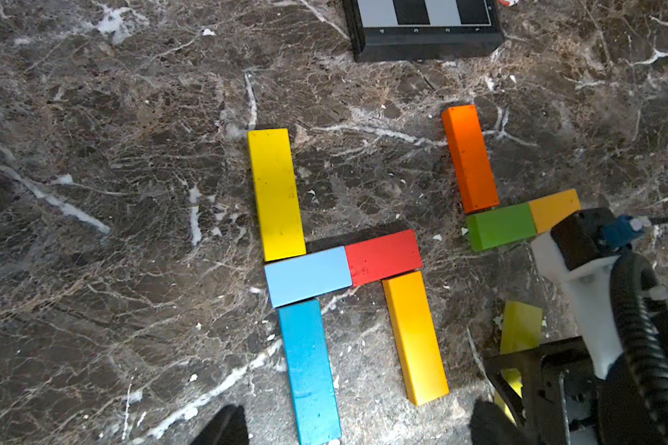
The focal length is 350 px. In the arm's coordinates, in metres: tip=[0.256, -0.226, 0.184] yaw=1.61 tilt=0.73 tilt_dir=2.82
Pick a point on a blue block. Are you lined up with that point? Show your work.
Blue block: at (308, 364)
Where the gripper would land, going straight down: (285, 345)
Error right in the picture ≈ 0.016 m
Error up in the picture ≈ -0.013 m
Picture right, in the arm's axes = (cos(yaw), sin(yaw)) = (cos(1.61), sin(1.61)) = (-0.039, 0.999)
Picture up, in the arm's axes = (-sin(yaw), cos(yaw)) = (-0.999, -0.039)
Move = error right × picture right + error up × picture up = 0.016 × (-0.039, 0.999) + (-0.013) × (-0.999, -0.039) = (0.012, 0.016) m
New position = tip + move = (0.256, -0.226) + (0.012, 0.016) = (0.268, -0.210) m
Length of the move = √(0.012² + 0.016²) = 0.02000 m
Lined up (within 0.02 m)? 0.02000 ≥ 0.02, so no
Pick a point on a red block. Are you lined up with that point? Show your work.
Red block: at (381, 258)
Where the gripper would land, going straight down: (285, 345)
Error right in the picture ≈ 0.069 m
Error up in the picture ≈ 0.058 m
Picture right, in the arm's axes = (cos(yaw), sin(yaw)) = (cos(1.61), sin(1.61)) = (-0.039, 0.999)
Picture up, in the arm's axes = (-sin(yaw), cos(yaw)) = (-0.999, -0.039)
Move = error right × picture right + error up × picture up = 0.069 × (-0.039, 0.999) + 0.058 × (-0.999, -0.039) = (-0.061, 0.067) m
New position = tip + move = (0.256, -0.226) + (-0.061, 0.067) = (0.195, -0.159) m
Length of the move = √((-0.061)² + 0.067²) = 0.091 m
Lined up (within 0.02 m)? 0.091 ≥ 0.02, so no
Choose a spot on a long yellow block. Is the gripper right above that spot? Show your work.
Long yellow block: at (419, 353)
Where the gripper would land, going straight down: (285, 345)
Error right in the picture ≈ 0.101 m
Error up in the picture ≈ -0.009 m
Picture right, in the arm's axes = (cos(yaw), sin(yaw)) = (cos(1.61), sin(1.61)) = (-0.039, 0.999)
Picture up, in the arm's axes = (-sin(yaw), cos(yaw)) = (-0.999, -0.039)
Move = error right × picture right + error up × picture up = 0.101 × (-0.039, 0.999) + (-0.009) × (-0.999, -0.039) = (0.005, 0.101) m
New position = tip + move = (0.256, -0.226) + (0.005, 0.101) = (0.261, -0.125) m
Length of the move = √(0.005² + 0.101²) = 0.101 m
Lined up (within 0.02 m)? 0.101 ≥ 0.02, so no
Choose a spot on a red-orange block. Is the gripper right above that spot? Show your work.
Red-orange block: at (467, 147)
Where the gripper would land, going straight down: (285, 345)
Error right in the picture ≈ 0.153 m
Error up in the picture ≈ 0.152 m
Picture right, in the arm's axes = (cos(yaw), sin(yaw)) = (cos(1.61), sin(1.61)) = (-0.039, 0.999)
Picture up, in the arm's axes = (-sin(yaw), cos(yaw)) = (-0.999, -0.039)
Move = error right × picture right + error up × picture up = 0.153 × (-0.039, 0.999) + 0.152 × (-0.999, -0.039) = (-0.158, 0.147) m
New position = tip + move = (0.256, -0.226) + (-0.158, 0.147) = (0.098, -0.079) m
Length of the move = √((-0.158)² + 0.147²) = 0.216 m
Lined up (within 0.02 m)? 0.216 ≥ 0.02, so no
